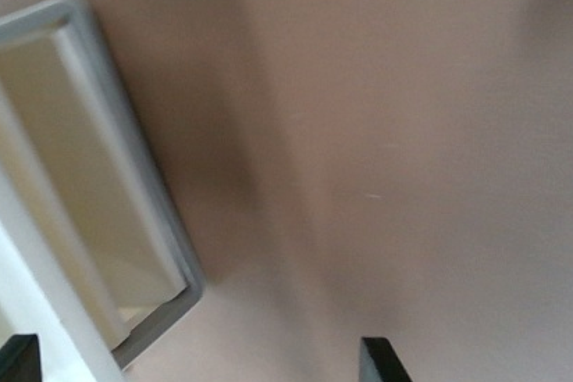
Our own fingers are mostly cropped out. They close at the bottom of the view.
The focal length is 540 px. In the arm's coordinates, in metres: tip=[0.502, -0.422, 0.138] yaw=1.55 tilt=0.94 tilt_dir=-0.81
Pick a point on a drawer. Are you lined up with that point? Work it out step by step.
Drawer: pixel (84, 256)
Going straight down, the gripper lands at: (434, 149)
Error right in the picture ≈ -0.209 m
Error up in the picture ≈ -0.169 m
Picture right, in the arm's axes = (cos(yaw), sin(yaw)) = (cos(1.55), sin(1.55)) = (0.021, 1.000)
Picture up, in the arm's axes = (-sin(yaw), cos(yaw)) = (-1.000, 0.021)
Move = error right × picture right + error up × picture up = -0.209 × (0.021, 1.000) + (-0.169) × (-1.000, 0.021) = (0.165, -0.213) m
Goal = tip + move = (0.502, -0.422) + (0.165, -0.213) = (0.667, -0.635) m
Distance to move = √(0.165² + (-0.213)²) = 0.269 m
Lined up (within 0.02 m)? 0.269 ≥ 0.02, so no
